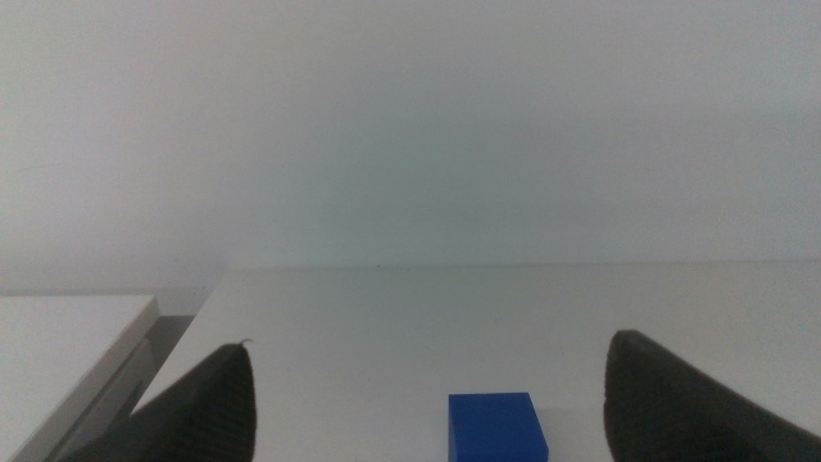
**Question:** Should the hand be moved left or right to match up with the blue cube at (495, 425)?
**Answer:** Right

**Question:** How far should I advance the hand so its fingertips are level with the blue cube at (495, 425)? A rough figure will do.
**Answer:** 18 cm

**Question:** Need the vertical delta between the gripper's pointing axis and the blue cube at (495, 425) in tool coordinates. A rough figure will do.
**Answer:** Down: 15 cm

